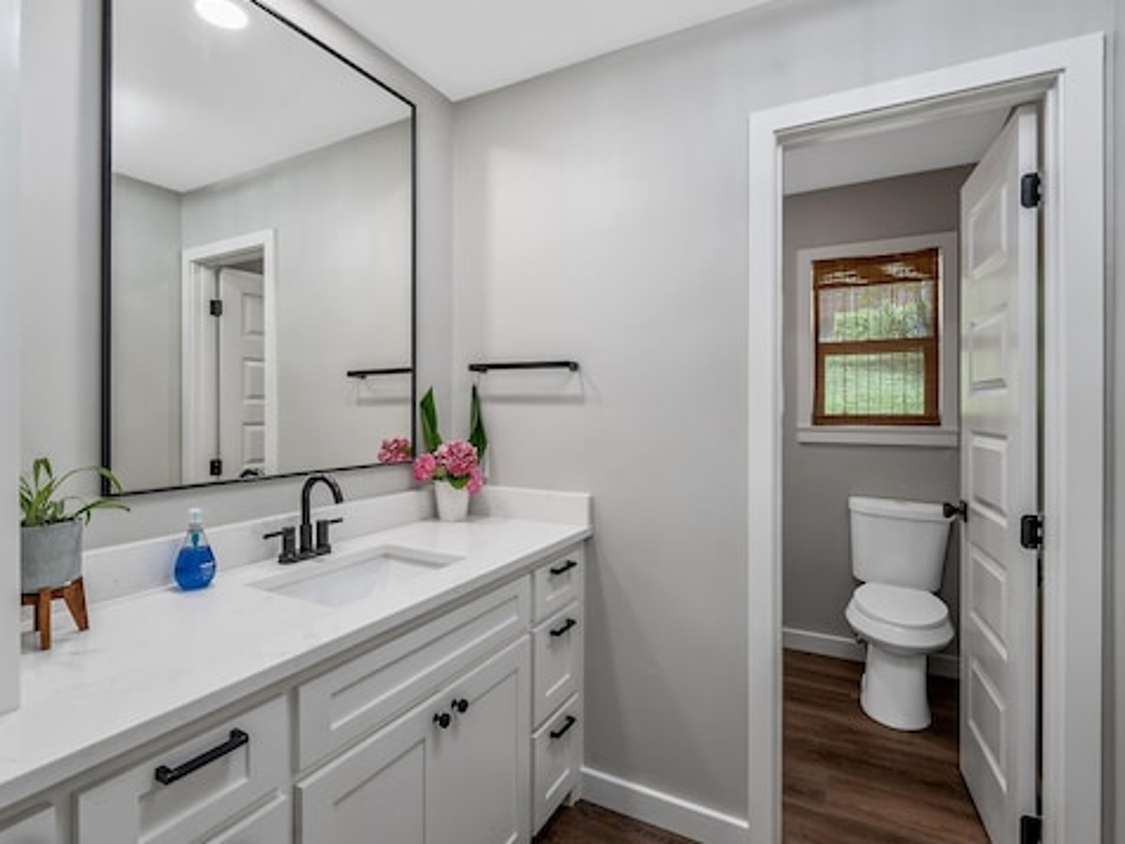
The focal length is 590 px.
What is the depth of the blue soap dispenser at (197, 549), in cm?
131.3
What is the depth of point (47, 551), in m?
0.995
